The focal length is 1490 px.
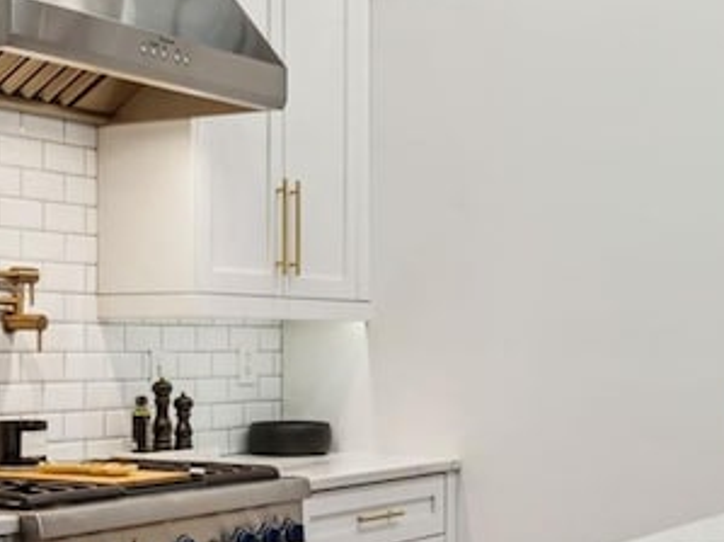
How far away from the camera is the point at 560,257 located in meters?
4.55

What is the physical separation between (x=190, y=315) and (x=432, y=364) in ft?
3.14

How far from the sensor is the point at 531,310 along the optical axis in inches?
181

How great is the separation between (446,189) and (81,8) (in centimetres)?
167

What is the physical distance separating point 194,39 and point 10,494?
4.16 feet

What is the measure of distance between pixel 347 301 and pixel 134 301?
83 centimetres

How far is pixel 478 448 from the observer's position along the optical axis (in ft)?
15.3

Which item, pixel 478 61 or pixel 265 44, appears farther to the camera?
pixel 478 61

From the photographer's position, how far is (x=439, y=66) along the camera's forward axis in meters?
4.81

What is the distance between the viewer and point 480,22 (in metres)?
4.75

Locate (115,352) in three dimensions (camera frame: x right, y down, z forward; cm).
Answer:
(-72, 24, 434)

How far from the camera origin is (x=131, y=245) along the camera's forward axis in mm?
4215

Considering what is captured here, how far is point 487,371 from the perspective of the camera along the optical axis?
466 cm

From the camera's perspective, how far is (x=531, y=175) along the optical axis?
4626 millimetres

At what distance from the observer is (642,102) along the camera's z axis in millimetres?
4428

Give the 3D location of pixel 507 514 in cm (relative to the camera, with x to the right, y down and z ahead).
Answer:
(45, 75, 458)

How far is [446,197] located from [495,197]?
173mm

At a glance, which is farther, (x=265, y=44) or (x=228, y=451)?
(x=228, y=451)

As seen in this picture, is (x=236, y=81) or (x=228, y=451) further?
(x=228, y=451)

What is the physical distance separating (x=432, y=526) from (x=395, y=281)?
0.82 m

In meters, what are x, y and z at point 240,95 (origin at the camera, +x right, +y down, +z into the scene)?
(-0.31, -0.45, 3.88)
